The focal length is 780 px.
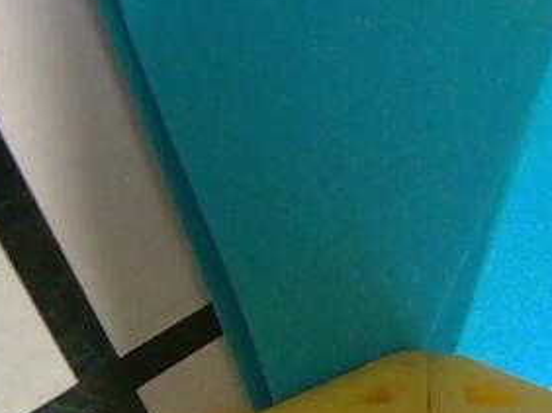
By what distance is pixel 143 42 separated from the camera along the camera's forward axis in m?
0.07

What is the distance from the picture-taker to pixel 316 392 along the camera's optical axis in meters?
0.08

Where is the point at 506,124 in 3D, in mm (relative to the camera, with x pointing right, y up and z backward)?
(28, 10, -91)

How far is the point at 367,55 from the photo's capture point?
79 millimetres

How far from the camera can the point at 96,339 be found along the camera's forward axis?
0.249ft

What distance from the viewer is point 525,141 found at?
3.67 inches

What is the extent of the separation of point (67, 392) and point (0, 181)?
0.02 meters

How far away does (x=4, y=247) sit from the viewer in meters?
0.07

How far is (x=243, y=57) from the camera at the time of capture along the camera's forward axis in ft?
0.24

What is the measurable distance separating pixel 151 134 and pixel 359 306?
0.03 m

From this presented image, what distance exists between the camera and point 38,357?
0.243 feet

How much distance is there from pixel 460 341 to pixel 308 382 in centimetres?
2.2

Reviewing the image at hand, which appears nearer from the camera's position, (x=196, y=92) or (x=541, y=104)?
(x=196, y=92)

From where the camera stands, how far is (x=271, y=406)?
0.09 meters

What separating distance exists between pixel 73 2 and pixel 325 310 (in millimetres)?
41

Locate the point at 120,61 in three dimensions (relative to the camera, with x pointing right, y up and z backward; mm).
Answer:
(-13, 13, -69)

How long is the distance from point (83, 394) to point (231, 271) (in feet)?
0.06

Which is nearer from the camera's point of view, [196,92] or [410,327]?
[196,92]

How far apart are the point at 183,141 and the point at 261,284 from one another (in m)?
0.02

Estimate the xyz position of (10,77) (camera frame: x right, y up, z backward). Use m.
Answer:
(-0.021, 0.011, -0.066)
